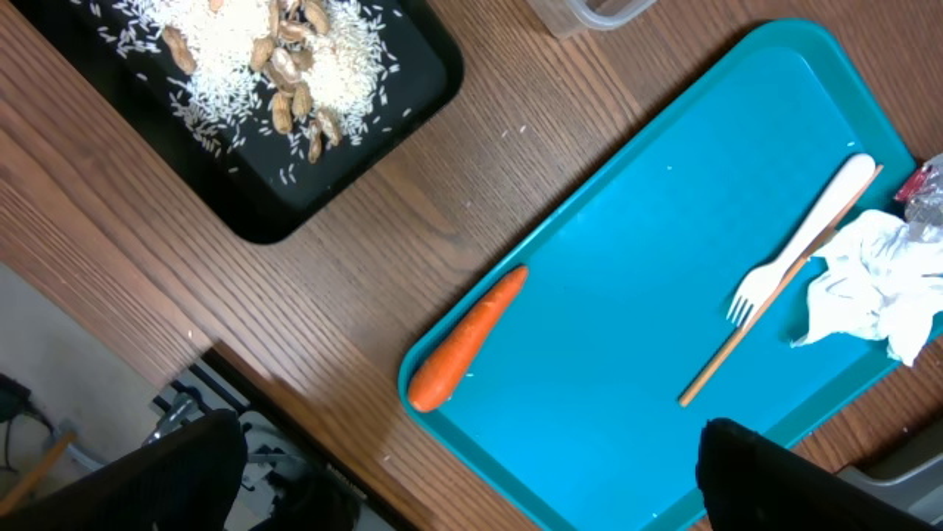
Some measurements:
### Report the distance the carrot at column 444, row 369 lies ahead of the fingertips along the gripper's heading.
Looks like 21.8 cm.

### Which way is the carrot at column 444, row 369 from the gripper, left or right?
I'm going with left.

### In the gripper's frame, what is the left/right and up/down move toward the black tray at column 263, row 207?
Go 15.1 cm left and 4.0 cm down.

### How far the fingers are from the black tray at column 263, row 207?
About 29.9 cm from the black tray at column 263, row 207.

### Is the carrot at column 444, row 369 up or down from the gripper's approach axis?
The gripper should go down.

